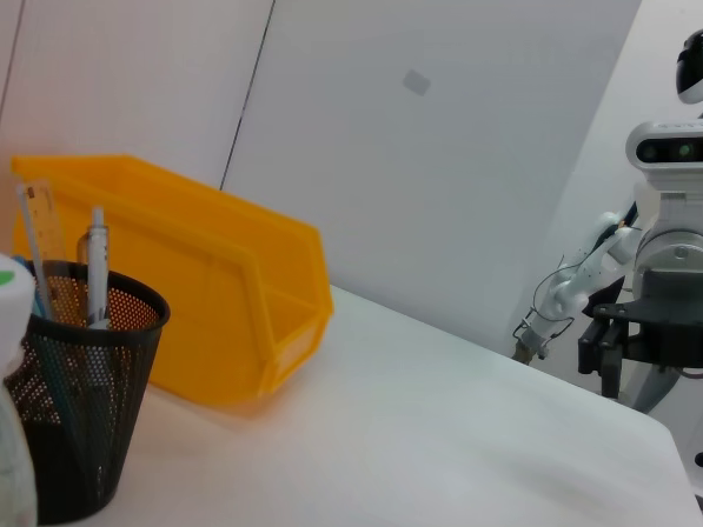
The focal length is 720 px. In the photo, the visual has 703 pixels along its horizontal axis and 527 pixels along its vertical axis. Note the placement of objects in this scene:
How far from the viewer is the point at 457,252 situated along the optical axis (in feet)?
2.823

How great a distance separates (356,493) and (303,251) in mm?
200

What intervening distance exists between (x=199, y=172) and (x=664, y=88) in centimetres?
188.3

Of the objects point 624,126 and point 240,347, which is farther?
point 624,126

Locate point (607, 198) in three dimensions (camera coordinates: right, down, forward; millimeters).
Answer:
(827, -212, 2355)

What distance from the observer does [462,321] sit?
873 millimetres

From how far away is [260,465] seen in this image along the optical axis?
0.445 meters

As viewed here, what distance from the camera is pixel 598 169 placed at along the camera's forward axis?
7.737ft

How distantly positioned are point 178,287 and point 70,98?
0.224 meters

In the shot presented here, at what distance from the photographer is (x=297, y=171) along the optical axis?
897mm

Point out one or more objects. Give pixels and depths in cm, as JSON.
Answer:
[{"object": "pen holder", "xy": [84, 395], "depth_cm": 32.4}, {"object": "trash can", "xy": [197, 301], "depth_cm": 46.4}]

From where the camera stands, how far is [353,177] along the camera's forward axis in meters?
0.878

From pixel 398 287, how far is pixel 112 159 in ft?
1.355

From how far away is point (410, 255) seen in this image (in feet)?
2.872

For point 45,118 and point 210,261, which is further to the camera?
point 45,118

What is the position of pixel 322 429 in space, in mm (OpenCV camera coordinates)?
(-21, 120, 514)

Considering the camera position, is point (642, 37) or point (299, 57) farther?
point (642, 37)

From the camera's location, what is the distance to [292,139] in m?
0.891
